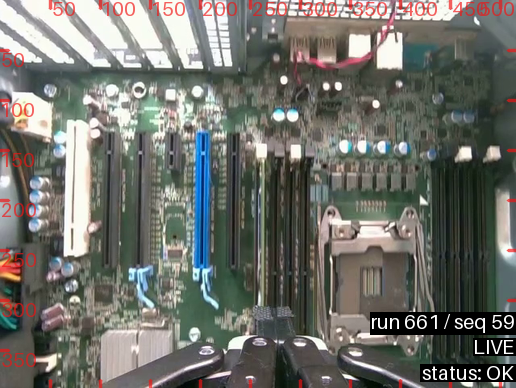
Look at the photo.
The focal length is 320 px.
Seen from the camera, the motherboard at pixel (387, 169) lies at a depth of 0.223 m.
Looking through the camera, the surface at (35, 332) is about 0.211 m away.
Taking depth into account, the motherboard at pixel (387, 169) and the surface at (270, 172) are 0.083 m apart.
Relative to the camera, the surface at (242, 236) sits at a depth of 0.219 m.
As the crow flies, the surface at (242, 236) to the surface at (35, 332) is 0.153 m.
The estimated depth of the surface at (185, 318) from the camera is 0.215 m.
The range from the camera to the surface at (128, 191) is 0.216 m.
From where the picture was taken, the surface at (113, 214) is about 0.208 m away.
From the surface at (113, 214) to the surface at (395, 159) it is 0.197 m.
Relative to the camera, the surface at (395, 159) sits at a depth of 0.225 m.
